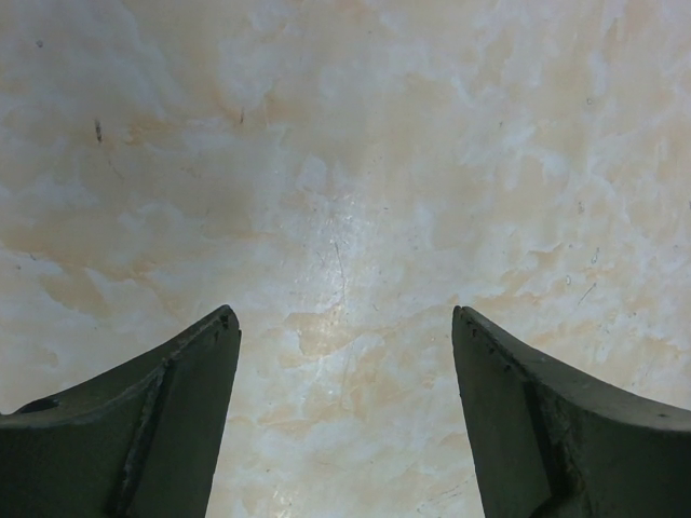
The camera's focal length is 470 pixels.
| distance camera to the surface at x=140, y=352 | 20.7 centimeters |
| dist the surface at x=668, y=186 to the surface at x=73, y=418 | 36.2 centimeters |
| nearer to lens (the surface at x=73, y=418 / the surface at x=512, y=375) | the surface at x=73, y=418 |
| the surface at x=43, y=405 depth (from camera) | 7.6 centimeters |
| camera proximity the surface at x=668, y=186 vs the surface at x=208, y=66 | the surface at x=208, y=66 |
